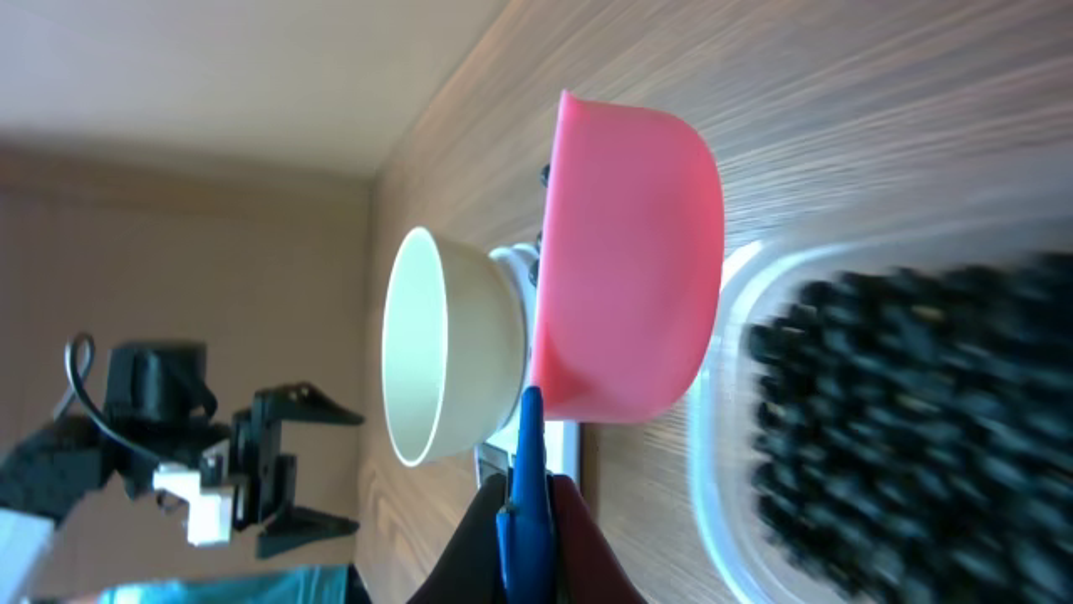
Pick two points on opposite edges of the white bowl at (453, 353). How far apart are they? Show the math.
Real size ~ 13.6 cm
Edges: (452, 242), (452, 453)
Size in pixels = 453 - 242 = 211 px
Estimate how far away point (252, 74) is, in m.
0.692
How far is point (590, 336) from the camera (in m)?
0.112
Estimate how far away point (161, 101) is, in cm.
77.5
